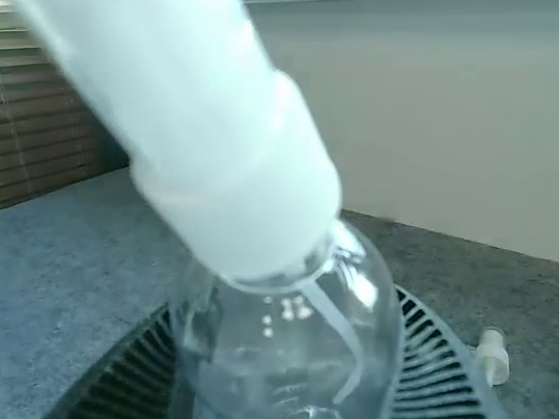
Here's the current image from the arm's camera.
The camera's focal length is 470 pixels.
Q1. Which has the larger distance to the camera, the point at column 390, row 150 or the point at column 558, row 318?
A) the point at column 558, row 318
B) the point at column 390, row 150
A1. B

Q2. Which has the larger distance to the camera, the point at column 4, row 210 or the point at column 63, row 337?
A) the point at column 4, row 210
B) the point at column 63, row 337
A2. A

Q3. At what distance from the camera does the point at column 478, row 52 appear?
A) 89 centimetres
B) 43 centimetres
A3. B

